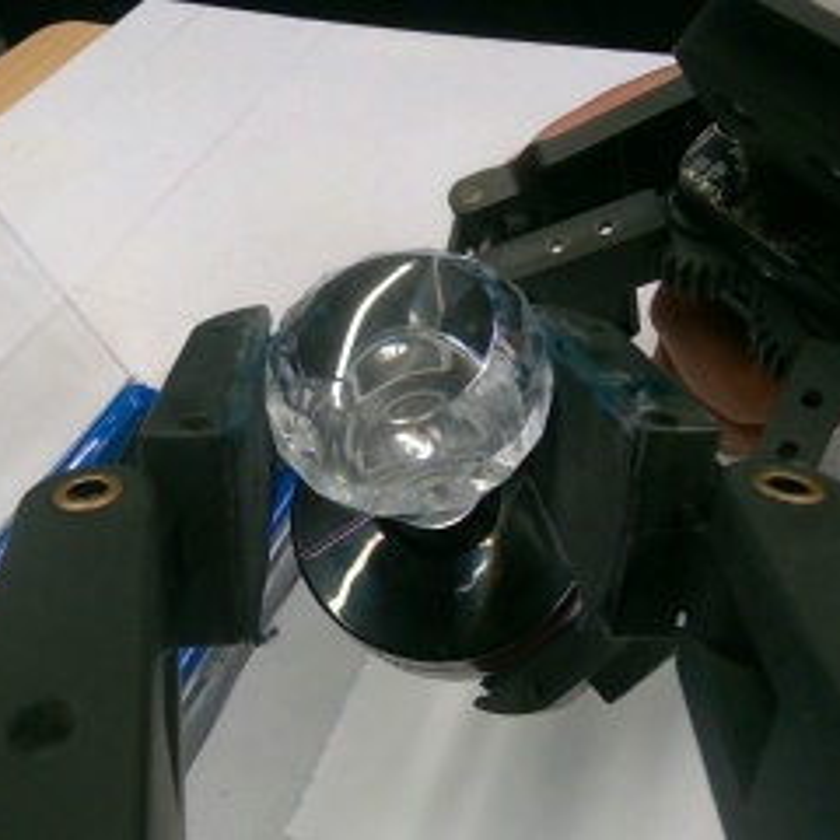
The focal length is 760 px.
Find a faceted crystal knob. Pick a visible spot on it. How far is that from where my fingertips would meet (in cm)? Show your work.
Where the fingertips would meet: at (395, 388), depth ≈ 10.8 cm
Faceted crystal knob: at (407, 369), depth ≈ 9.2 cm
Forward = object depth - fingertip depth = 9.2 - 10.8 = -1.6 cm
Right of the fingertips ≈ 0.1 cm
Down from the fingertips ≈ -0.2 cm
Distance = √(forward² + right² + down²) = √((-1.6)² + 0.1² + (-0.2)²) = 1.6 cm
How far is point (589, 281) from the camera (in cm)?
15.9
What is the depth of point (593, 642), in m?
0.114
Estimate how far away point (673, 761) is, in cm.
20.1
